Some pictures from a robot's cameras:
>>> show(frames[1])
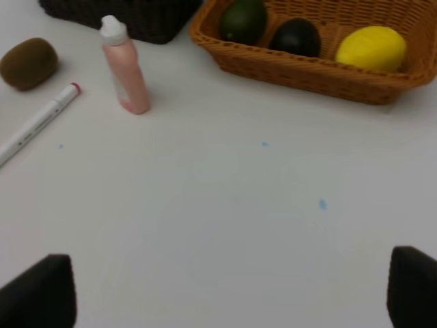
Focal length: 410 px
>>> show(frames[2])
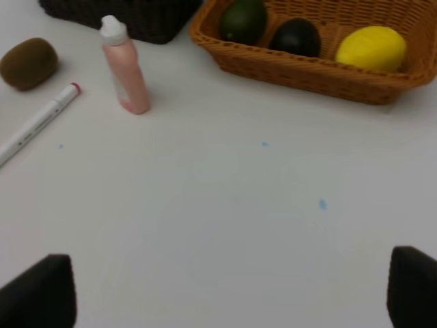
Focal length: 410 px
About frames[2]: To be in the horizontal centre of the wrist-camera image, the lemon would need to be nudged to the left.
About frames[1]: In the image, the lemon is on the right.
